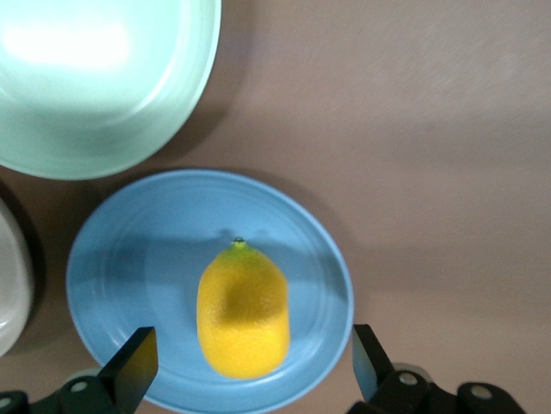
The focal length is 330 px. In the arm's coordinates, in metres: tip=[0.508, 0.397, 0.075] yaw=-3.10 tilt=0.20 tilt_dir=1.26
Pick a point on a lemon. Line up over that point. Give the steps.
Lemon: pixel (244, 332)
Where the gripper would land: (259, 310)
Error right in the picture ≈ -0.008 m
Error up in the picture ≈ -0.011 m
Picture right, in the arm's axes = (cos(yaw), sin(yaw)) = (cos(-3.10), sin(-3.10)) = (-0.999, -0.042)
Picture up, in the arm's axes = (-sin(yaw), cos(yaw)) = (0.042, -0.999)
Move = error right * picture right + error up * picture up = -0.008 * (-0.999, -0.042) + (-0.011) * (0.042, -0.999) = (0.008, 0.011) m
New position = tip + move = (0.508, 0.397) + (0.008, 0.011) = (0.516, 0.408) m
Length of the move = sqrt(0.008^2 + 0.011^2) = 0.014 m
Already lined up (within 0.02 m)? 0.014 < 0.02, so yes
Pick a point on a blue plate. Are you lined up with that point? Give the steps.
Blue plate: pixel (142, 252)
Where the gripper would land: (259, 310)
Error right in the picture ≈ -0.086 m
Error up in the picture ≈ 0.010 m
Picture right, in the arm's axes = (cos(yaw), sin(yaw)) = (cos(-3.10), sin(-3.10)) = (-0.999, -0.042)
Picture up, in the arm's axes = (-sin(yaw), cos(yaw)) = (0.042, -0.999)
Move = error right * picture right + error up * picture up = -0.086 * (-0.999, -0.042) + 0.010 * (0.042, -0.999) = (0.086, -0.006) m
New position = tip + move = (0.508, 0.397) + (0.086, -0.006) = (0.594, 0.391) m
Length of the move = sqrt(0.086^2 + (-0.006)^2) = 0.086 m
Lined up (within 0.02 m)? 0.086 >= 0.02, so no
